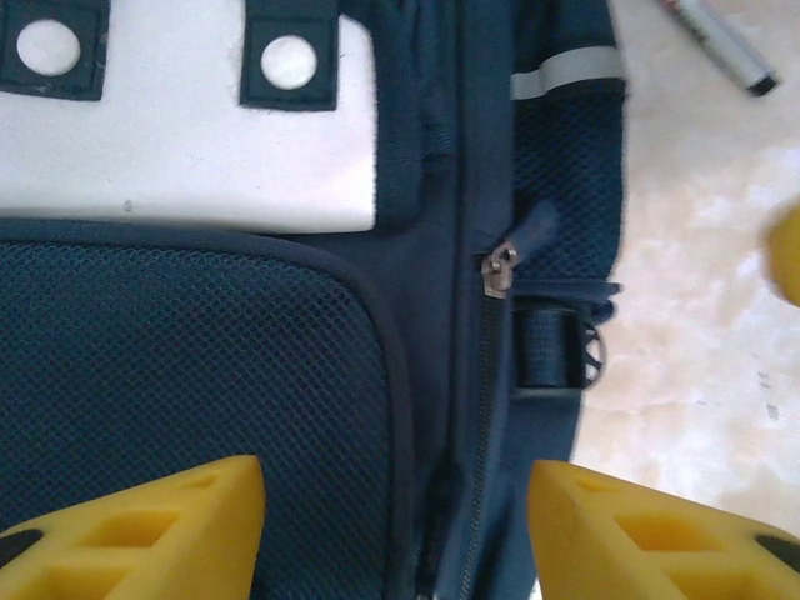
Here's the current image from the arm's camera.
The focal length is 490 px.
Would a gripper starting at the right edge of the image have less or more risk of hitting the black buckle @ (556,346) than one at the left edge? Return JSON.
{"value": "more"}
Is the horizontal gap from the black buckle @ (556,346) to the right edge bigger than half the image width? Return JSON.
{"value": "no"}
